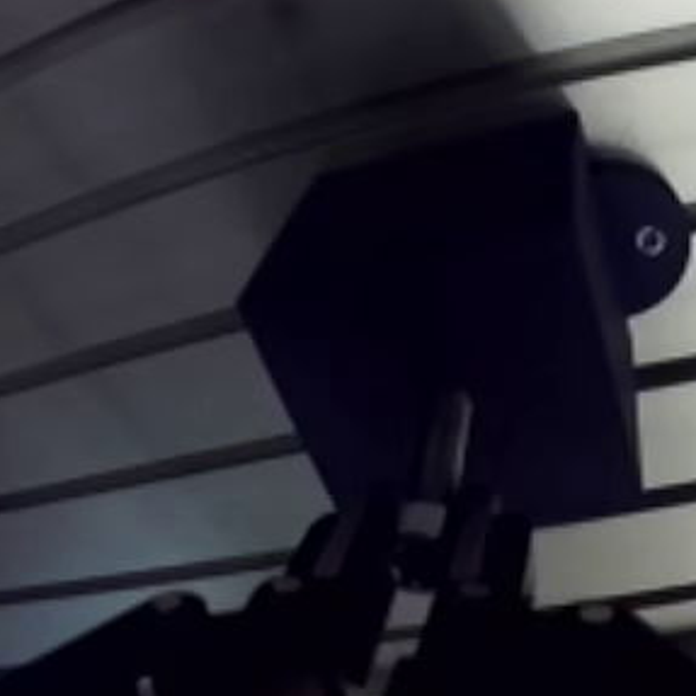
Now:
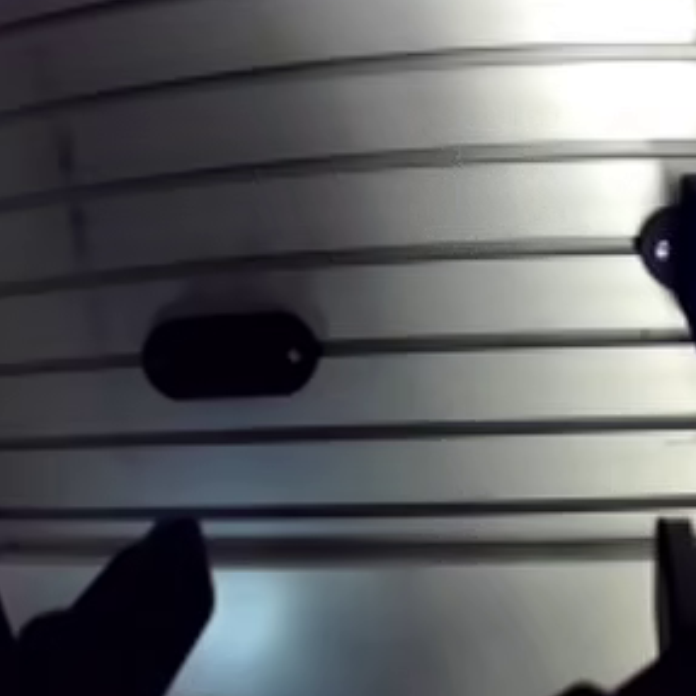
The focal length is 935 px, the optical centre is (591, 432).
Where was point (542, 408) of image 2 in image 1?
[255, 540]
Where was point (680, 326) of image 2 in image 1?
hidden
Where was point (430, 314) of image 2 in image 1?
[71, 449]
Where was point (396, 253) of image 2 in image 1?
out of view
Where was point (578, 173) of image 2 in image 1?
[156, 221]
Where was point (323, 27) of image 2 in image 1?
out of view
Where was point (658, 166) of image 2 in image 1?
[270, 174]
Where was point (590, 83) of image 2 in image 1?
[116, 76]
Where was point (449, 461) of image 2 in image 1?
hidden
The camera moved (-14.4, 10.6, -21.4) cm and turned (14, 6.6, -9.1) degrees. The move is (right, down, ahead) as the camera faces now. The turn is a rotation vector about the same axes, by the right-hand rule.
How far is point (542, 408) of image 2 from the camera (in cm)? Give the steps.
Match in image 1: (255, 540)
Lens distortion: too large to triangulate
Depth: about 50.9 cm
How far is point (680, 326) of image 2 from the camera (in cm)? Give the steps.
Match in image 1: hidden, so can't triangulate
Depth: about 49.3 cm
